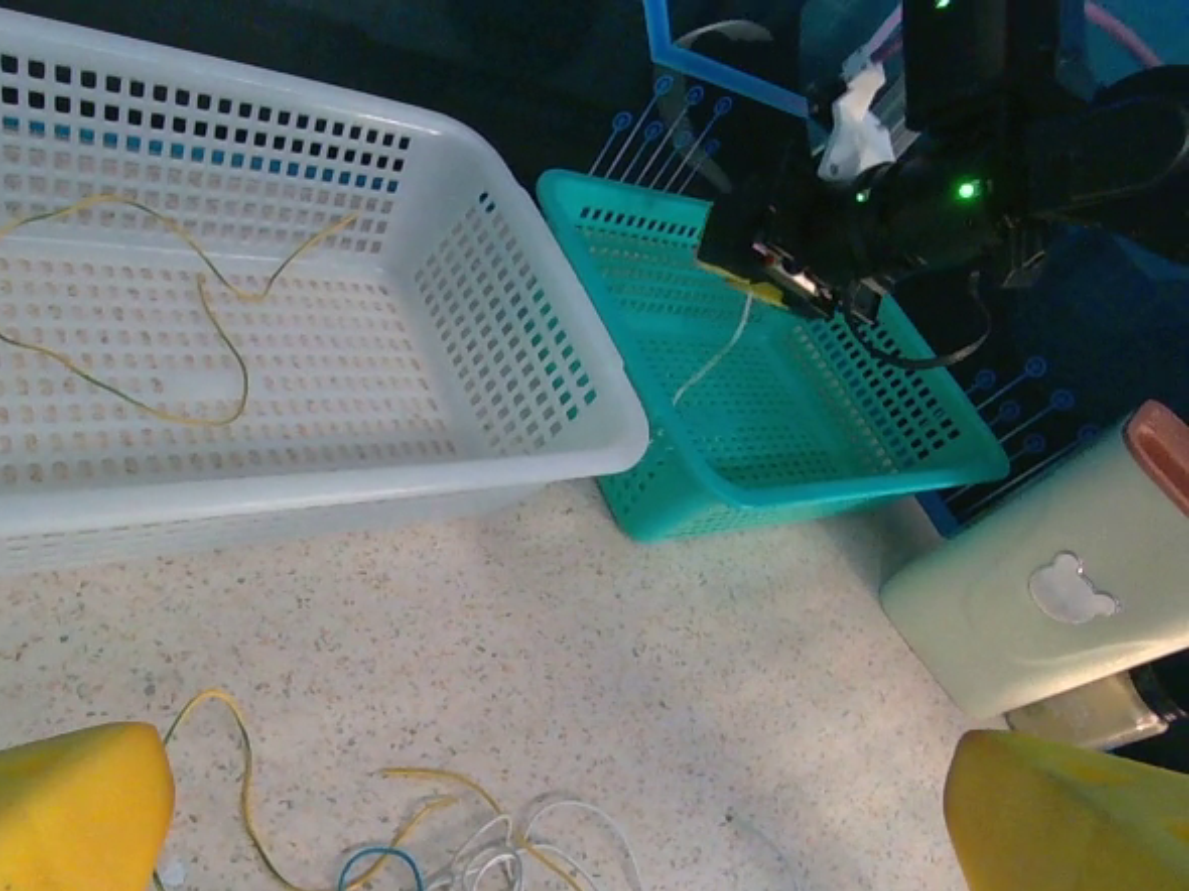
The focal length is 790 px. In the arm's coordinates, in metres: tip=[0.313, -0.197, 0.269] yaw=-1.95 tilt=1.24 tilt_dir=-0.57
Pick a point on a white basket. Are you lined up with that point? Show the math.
White basket: at (563, 404)
Going straight down, the gripper lands: below the picture
Error right in the picture ≈ 0.102 m
Error up in the picture ≈ 0.277 m
Picture right, in the arm's axes = (cos(yaw), sin(yaw)) = (cos(-1.95), sin(-1.95)) = (-0.370, -0.929)
Picture up, in the arm's axes = (-sin(yaw), cos(yaw)) = (0.929, -0.370)
Move = error right × picture right + error up × picture up = 0.102 × (-0.370, -0.929) + 0.277 × (0.929, -0.370) = (0.220, -0.197) m
Target = tip + move = (0.313, -0.197) + (0.220, -0.197) = (0.533, -0.394) m
Length of the move = √(0.220² + (-0.197)²) = 0.295 m
Lined up (within 0.02 m)? 0.295 ≥ 0.02, so no
